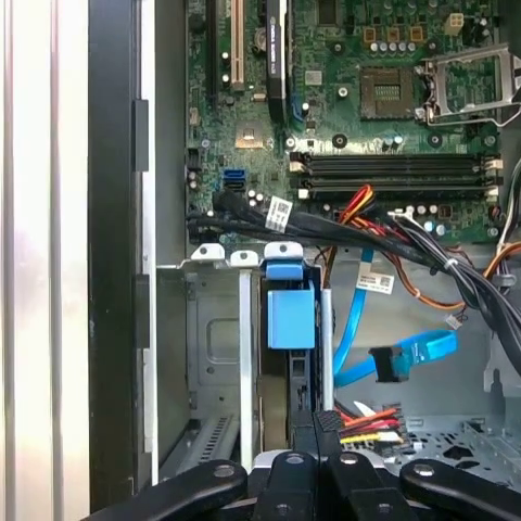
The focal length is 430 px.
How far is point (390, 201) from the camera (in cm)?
33.2
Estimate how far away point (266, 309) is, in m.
0.199
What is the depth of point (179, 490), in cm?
9.8
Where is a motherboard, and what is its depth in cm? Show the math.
Position in the image: (312, 92)
Edge pixels: (188, 122), (493, 122)
Size in pixels = 493 − 188 = 305 px
True size ≈ 23.8 cm
Depth = focal length × true size ÷ size in pixels = 430 × 23.8 ÷ 305 = 33.6 cm
